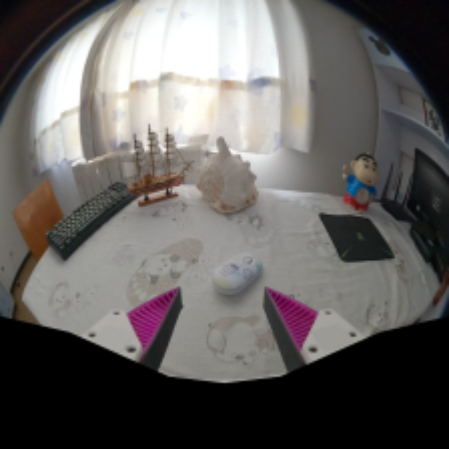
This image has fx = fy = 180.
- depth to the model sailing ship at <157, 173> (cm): 49.0
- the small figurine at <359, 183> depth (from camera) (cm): 48.1
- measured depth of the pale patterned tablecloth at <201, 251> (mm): 359
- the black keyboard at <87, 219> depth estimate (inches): 14.3
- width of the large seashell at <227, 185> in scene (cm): 17.5
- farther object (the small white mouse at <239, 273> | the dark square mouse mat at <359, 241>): dark square mouse mat
